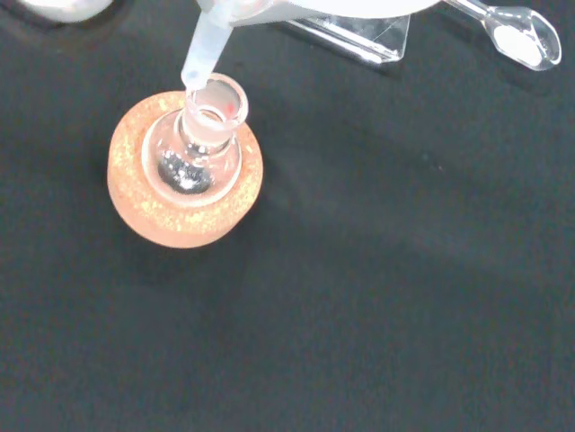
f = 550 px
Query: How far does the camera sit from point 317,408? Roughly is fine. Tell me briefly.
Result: 30 centimetres.
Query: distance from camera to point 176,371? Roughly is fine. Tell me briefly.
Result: 28 centimetres or so.
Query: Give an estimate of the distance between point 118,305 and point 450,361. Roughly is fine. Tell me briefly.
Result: About 20 centimetres, straight-line.
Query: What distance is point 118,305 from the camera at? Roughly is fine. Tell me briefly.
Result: I'd estimate 28 centimetres.
